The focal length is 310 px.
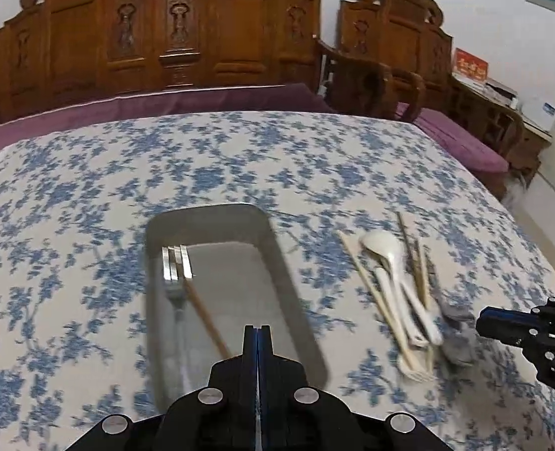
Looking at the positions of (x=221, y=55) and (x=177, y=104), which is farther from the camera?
(x=221, y=55)

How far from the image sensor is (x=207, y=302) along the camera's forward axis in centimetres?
28.0

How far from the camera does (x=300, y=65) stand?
1.22 m

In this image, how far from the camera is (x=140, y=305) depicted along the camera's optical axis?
10.50 inches

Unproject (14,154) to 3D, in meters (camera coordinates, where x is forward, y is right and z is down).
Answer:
(0.461, -0.551, -0.172)

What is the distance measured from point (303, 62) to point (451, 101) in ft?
2.80

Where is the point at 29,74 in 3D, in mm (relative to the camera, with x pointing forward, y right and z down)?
(866, -1027, -694)

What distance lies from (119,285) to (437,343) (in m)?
0.33

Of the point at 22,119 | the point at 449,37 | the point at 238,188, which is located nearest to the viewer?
the point at 238,188

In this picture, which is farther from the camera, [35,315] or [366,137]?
[366,137]

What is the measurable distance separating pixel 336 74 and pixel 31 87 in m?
1.26

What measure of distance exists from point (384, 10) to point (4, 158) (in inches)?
62.40

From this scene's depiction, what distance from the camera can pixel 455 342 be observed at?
272 mm

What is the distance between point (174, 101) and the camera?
38.89 inches

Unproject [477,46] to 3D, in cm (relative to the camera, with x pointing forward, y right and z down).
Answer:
(131.6, 120.5, -110.8)

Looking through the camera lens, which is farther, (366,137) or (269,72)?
(269,72)

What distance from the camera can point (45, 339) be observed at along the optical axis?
0.710 ft

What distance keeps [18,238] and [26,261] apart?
0.177ft

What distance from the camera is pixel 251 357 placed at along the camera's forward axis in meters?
0.10

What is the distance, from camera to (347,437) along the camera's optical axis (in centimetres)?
5.9

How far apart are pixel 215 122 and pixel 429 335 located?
1.761ft

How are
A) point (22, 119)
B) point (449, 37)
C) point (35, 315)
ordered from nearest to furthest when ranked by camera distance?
point (35, 315) < point (22, 119) < point (449, 37)

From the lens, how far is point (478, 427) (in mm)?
204
